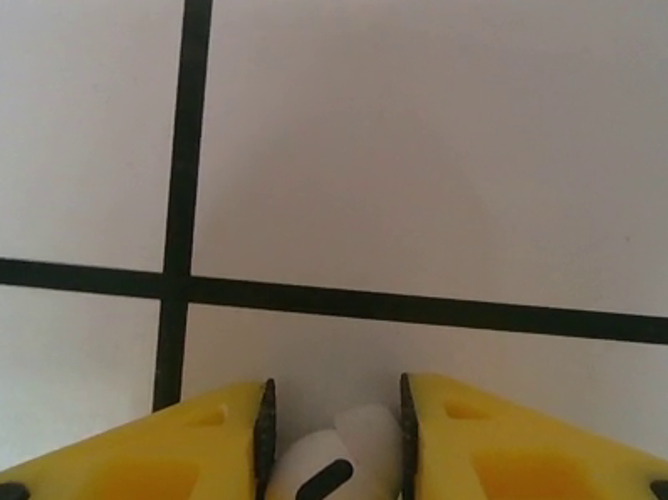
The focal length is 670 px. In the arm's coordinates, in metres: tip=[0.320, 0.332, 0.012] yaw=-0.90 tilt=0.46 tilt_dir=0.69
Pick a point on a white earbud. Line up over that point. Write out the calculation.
White earbud: at (324, 492)
Going straight down, the gripper lands at: (334, 415)
Error right in the picture ~ -0.002 m
Error up in the picture ~ -0.004 m
Picture right, in the arm's axes = (cos(yaw), sin(yaw)) = (cos(-0.90), sin(-0.90)) = (0.622, -0.783)
Picture up, in the arm's axes = (-sin(yaw), cos(yaw)) = (0.783, 0.622)
Move = error right * picture right + error up * picture up = -0.002 * (0.622, -0.783) + (-0.004) * (0.783, 0.622) = (-0.004, -0.001) m
Target = tip + move = (0.320, 0.332) + (-0.004, -0.001) = (0.316, 0.331) m
Distance to move = sqrt((-0.004)**2 + (-0.001)**2) = 0.004 m
Already lined up (within 0.02 m)? 0.004 < 0.02, so yes
